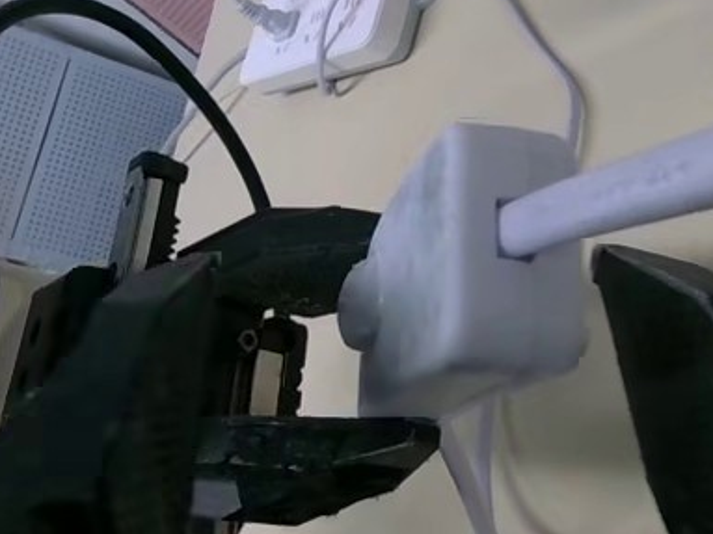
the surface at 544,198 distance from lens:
7.6 centimeters
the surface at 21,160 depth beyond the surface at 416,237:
115.6 centimeters
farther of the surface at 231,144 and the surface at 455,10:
the surface at 455,10
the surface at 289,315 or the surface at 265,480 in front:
the surface at 265,480
